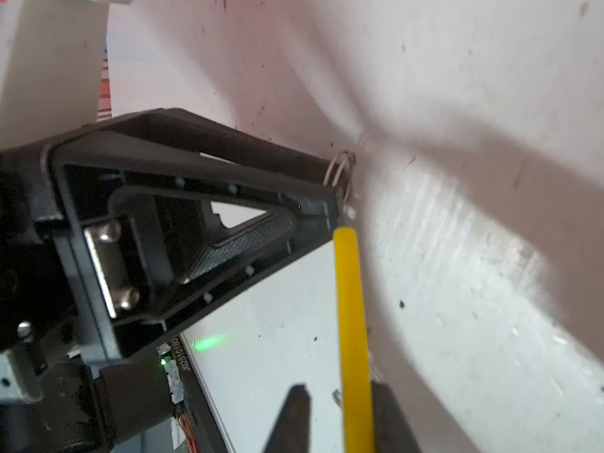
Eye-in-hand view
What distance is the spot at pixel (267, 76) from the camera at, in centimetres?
About 18.5 cm.
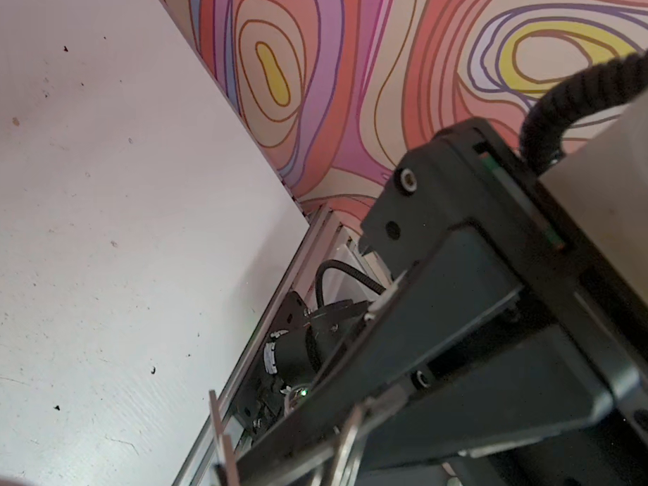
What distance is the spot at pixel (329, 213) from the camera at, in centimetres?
About 80.8 cm.
